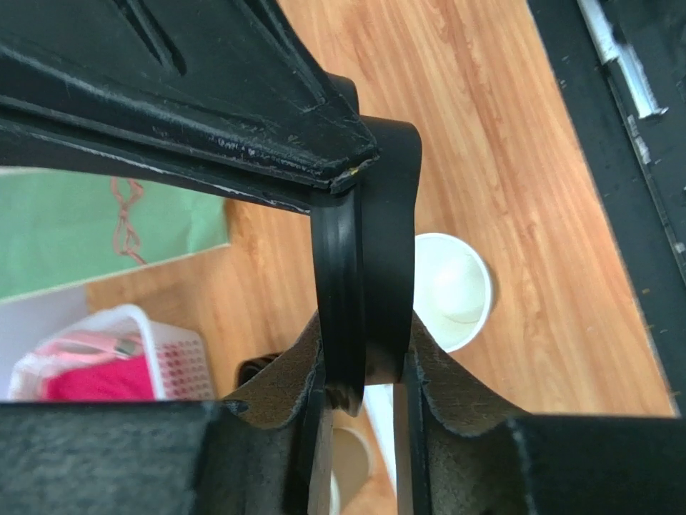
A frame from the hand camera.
Could you work out the distance between the point at x=98, y=327 and the point at x=451, y=23? (in cm) Leave out the unit.

49.4

Tell me how far into the scene the point at x=98, y=327 sits, measured from the camera. (in cm) Leave out the unit.

53.6

distance from camera to the point at x=682, y=336? (in cm) Leave out the unit.

33.5

For this image, determine the depth of the point at x=619, y=61. (in cm) Leave out the unit.

35.9

